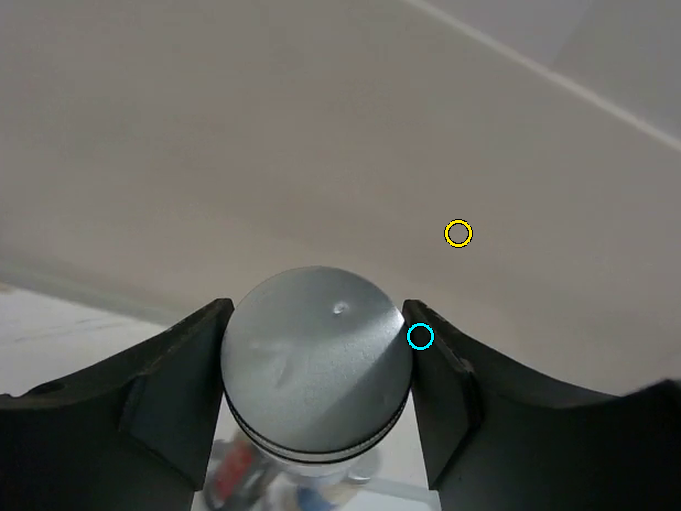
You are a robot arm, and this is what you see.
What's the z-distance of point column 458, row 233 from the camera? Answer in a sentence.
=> Along the camera's viewing axis, point column 458, row 233 is 61.1 cm out.
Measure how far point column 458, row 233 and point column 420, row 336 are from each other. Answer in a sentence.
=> Measured in 3D, the distance from point column 458, row 233 to point column 420, row 336 is 51.4 cm.
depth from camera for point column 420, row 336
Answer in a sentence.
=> The camera's distance to point column 420, row 336 comes out to 12.1 cm.
